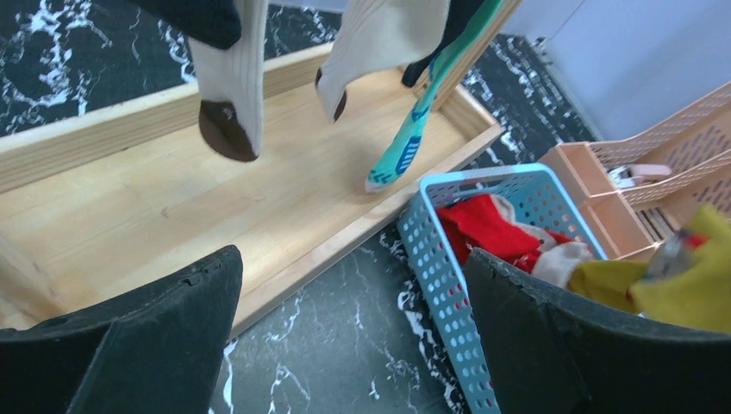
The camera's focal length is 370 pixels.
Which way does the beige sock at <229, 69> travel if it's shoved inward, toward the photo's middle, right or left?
right
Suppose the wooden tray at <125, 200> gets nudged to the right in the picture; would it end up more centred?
yes
